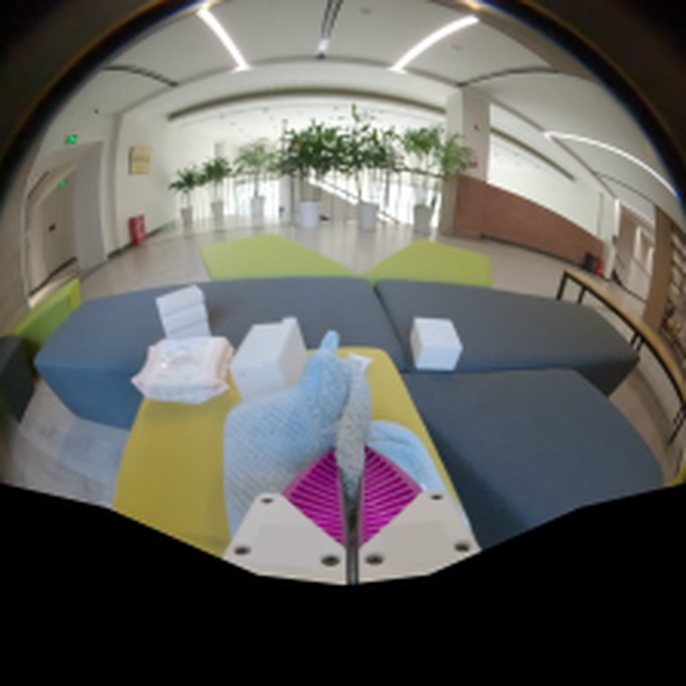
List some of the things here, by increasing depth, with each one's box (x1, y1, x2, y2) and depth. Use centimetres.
white box: [230, 318, 306, 398]; 31.7 cm
white tissue pack: [132, 337, 233, 404]; 33.5 cm
white box: [410, 318, 462, 371]; 47.8 cm
white tissue pack: [156, 285, 211, 340]; 48.6 cm
dark blue ottoman: [377, 282, 637, 395]; 64.5 cm
green ottoman: [202, 236, 361, 282]; 108.8 cm
green ottoman: [364, 242, 490, 288]; 114.4 cm
green potted plant: [282, 122, 343, 230]; 303.8 cm
green potted plant: [343, 104, 401, 230]; 318.0 cm
green potted plant: [401, 126, 472, 233]; 330.2 cm
red fire extinguisher: [129, 214, 147, 245]; 342.8 cm
green potted plant: [168, 165, 202, 227]; 445.3 cm
green potted plant: [202, 156, 233, 220]; 454.6 cm
green potted plant: [236, 138, 279, 217]; 457.7 cm

